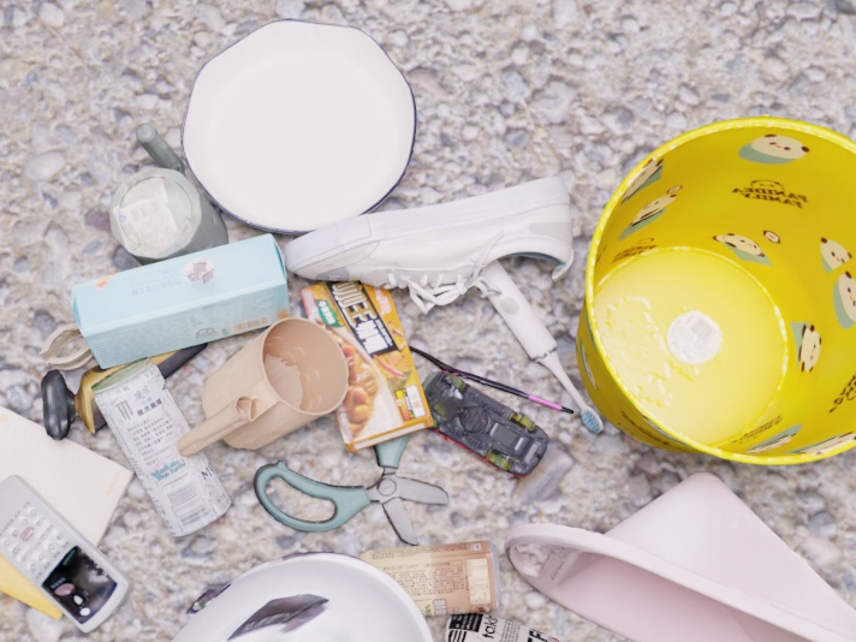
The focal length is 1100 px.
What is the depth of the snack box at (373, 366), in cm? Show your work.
Edge pixels: (343, 282), (391, 439)
Physical size ≈ 14.1 cm
Size in the image = √((391 - 343)² + (439 - 282)²) = 164 px
Depth = focal length · physical size / size in the image = 1100 · 14.1 / 164 = 94.6 cm
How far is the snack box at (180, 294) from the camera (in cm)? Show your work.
Edge pixels: (79, 330), (286, 276)
Physical size ≈ 17.9 cm
Size in the image = √((286 - 79)² + (330 - 276)²) = 214 px
Depth = focal length · physical size / size in the image = 1100 · 17.9 / 214 = 92.0 cm
